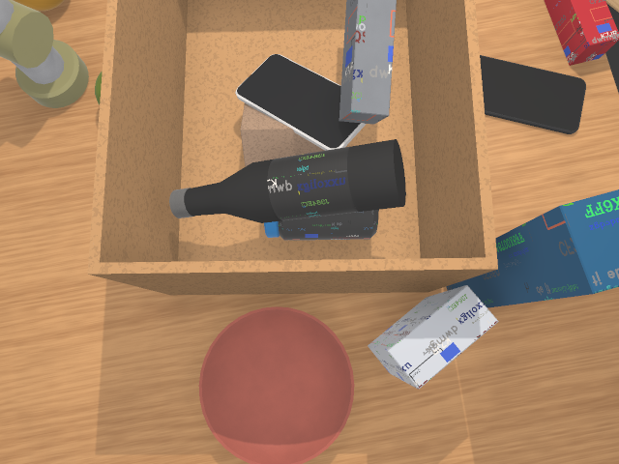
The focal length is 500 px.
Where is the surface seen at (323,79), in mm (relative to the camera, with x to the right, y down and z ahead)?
(15, -168, 555)

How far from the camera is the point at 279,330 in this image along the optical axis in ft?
1.85

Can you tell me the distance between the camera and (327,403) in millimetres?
547

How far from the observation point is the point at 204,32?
64.5 centimetres

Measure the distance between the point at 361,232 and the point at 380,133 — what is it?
0.15 metres

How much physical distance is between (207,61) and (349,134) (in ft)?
0.79

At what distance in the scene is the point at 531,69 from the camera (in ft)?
2.06

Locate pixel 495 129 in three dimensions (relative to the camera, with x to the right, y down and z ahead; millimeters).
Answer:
(228, -126, 620)

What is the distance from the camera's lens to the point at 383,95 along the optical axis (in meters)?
0.48

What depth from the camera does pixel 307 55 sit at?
2.093ft

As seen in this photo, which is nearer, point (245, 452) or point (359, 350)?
point (245, 452)

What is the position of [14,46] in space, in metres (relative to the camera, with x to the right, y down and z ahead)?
(-0.299, -0.188, 0.504)

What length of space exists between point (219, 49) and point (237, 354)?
38.0cm

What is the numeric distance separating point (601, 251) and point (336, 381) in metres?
0.33

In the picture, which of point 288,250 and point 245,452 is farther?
point 288,250

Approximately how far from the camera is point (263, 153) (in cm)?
55.6

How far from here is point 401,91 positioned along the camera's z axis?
24.71 inches

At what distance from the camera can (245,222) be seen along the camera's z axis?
596mm

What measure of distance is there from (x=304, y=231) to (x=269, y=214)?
7.3 centimetres

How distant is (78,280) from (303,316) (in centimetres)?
27.0
